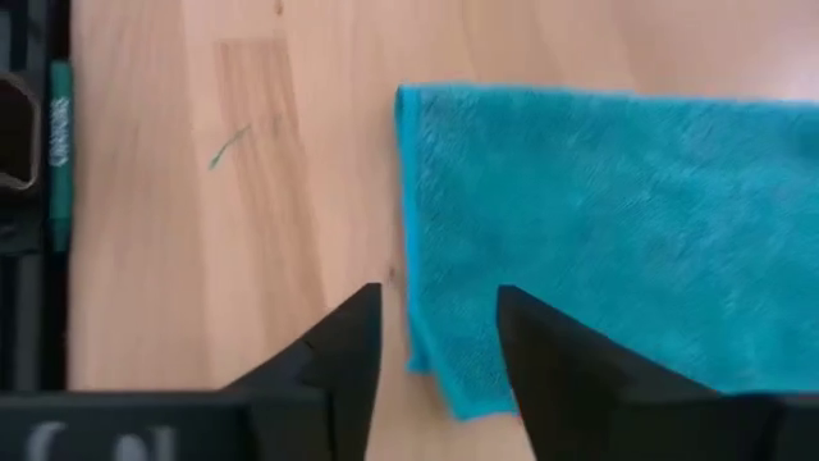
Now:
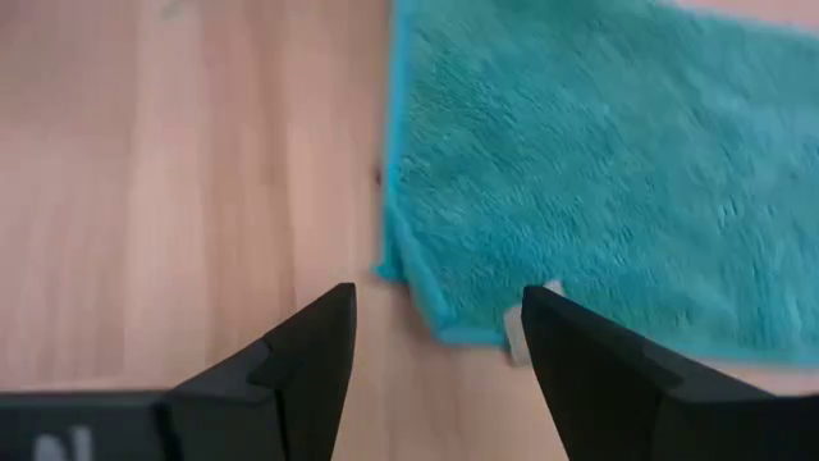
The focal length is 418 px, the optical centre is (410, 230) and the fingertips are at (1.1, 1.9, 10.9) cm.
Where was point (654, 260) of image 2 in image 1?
[630, 324]
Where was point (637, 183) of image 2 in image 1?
[610, 260]
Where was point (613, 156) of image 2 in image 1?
[589, 240]
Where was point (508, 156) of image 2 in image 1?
[504, 255]
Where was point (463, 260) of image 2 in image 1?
[474, 350]
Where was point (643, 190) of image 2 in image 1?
[615, 265]
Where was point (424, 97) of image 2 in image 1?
[431, 216]
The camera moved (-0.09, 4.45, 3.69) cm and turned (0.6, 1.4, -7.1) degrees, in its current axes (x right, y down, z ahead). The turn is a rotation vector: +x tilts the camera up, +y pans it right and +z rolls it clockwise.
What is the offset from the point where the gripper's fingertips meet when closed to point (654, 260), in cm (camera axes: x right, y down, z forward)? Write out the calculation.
Same point in image 1: (630, 324)
Lens distortion: small
Without the rotation = (630, 324) rotated by (-0.6, -1.4, 7.1) degrees = (604, 353)
Parallax in y = 353 - 260 = 93 px
Pixels from centre = 353 - 230 = 123 px
Depth = (focal length * move down - pixels from centre * move ahead) / parallax = (418 * 4.45 - 123 * 3.69) / 93 = (1860.1 - 453.87) / 93 = 1406.23 / 93 = 15.1 cm
Right of the camera = (x - centre x) * depth / focal length = (654 - 410) * 15.1 / 418 = 8.8 cm
Down from the camera = (y - centre y) * depth / focal length = (260 - 230) * 15.1 / 418 = 1.1 cm
From the fingertips = (right, down, depth) - fingertips = (8.8, 1.1, 15.1) - (1.1, 1.9, 10.9) = (7.7, -0.8, 4.2) cm
If I closed now, would that point be between the fingertips? no
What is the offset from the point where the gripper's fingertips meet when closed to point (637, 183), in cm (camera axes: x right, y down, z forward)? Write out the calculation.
Same point in image 1: (610, 260)
Lens distortion: small
Without the rotation = (610, 260) rotated by (-0.6, -1.4, 7.1) degrees = (592, 288)
Parallax in y = 288 - 183 = 105 px
Pixels from centre = 288 - 230 = 58 px
Depth = (focal length * move down - pixels from centre * move ahead) / parallax = (418 * 4.45 - 58 * 3.69) / 105 = (1860.1 - 214.02) / 105 = 1646.08 / 105 = 15.7 cm
Right of the camera = (x - centre x) * depth / focal length = (637 - 410) * 15.7 / 418 = 8.5 cm
Down from the camera = (y - centre y) * depth / focal length = (183 - 230) * 15.7 / 418 = -1.8 cm
From the fingertips = (right, down, depth) - fingertips = (8.5, -1.8, 15.7) - (1.1, 1.9, 10.9) = (7.4, -3.7, 4.8) cm
If I closed now, would that point be between the fingertips? no
